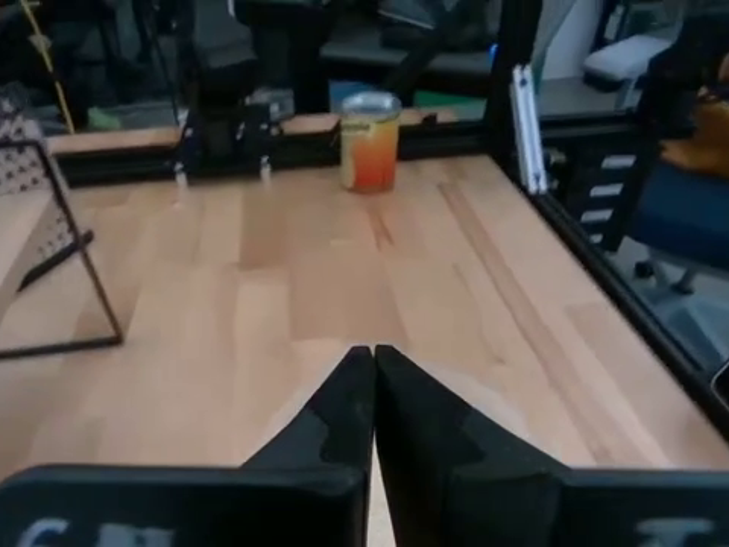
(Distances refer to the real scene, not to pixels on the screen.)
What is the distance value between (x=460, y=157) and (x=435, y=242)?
20.7cm

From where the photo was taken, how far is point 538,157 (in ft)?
1.989

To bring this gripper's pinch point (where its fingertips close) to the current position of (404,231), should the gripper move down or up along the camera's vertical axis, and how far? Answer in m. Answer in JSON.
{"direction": "up", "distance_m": 0.065}

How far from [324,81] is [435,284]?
0.580 meters

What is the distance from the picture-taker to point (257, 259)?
0.489m

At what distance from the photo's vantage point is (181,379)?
0.369 metres

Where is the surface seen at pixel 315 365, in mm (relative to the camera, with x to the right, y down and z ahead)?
(-40, 72, 384)

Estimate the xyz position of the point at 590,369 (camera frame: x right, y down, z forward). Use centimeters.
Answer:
(17.1, 7.4, 38.8)

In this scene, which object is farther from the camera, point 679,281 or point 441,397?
point 679,281

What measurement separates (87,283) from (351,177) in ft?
1.009

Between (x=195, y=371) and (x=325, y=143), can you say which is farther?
(x=325, y=143)

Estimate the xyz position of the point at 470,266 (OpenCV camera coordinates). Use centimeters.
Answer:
(10.0, -0.6, 48.4)

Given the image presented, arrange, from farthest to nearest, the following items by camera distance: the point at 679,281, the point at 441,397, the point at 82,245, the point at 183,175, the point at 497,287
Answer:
the point at 679,281
the point at 183,175
the point at 497,287
the point at 82,245
the point at 441,397

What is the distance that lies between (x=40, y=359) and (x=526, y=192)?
0.532 meters

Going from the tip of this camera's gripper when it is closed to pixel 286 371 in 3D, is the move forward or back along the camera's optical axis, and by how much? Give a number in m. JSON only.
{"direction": "forward", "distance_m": 0.268}

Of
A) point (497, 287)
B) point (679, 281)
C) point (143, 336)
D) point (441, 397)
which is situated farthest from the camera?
point (679, 281)

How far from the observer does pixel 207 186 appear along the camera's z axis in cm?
60.1

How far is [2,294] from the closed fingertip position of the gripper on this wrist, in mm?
217

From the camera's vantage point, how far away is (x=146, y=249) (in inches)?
19.55

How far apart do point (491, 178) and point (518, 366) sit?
305mm

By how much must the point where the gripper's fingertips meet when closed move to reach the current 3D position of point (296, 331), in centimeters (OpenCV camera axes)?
(-5.9, 2.9, 30.2)

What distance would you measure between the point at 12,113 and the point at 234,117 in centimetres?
24.6

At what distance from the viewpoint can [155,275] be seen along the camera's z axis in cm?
46.4

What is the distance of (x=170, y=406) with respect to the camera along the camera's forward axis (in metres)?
0.348

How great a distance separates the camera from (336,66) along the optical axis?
2.807 feet

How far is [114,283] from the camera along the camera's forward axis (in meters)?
0.454
